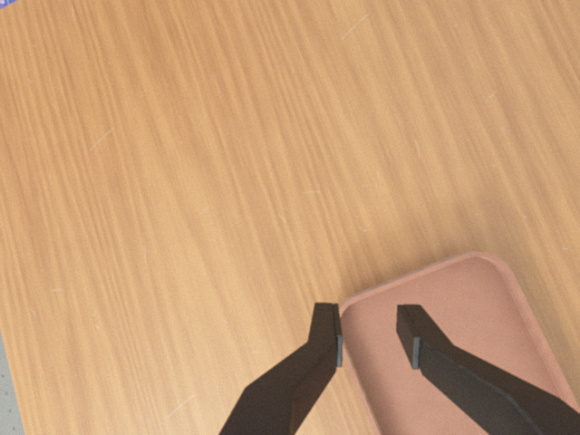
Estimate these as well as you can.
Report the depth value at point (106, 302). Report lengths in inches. ~7.9 inches.
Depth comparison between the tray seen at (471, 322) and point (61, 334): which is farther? Point (61, 334).
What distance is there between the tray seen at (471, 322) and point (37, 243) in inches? ~9.1 inches.
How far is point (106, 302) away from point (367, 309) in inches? ~5.4 inches.
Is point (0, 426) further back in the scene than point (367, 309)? Yes.
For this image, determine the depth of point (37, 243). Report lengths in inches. ~8.3 inches.
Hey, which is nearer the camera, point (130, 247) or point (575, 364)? Point (575, 364).
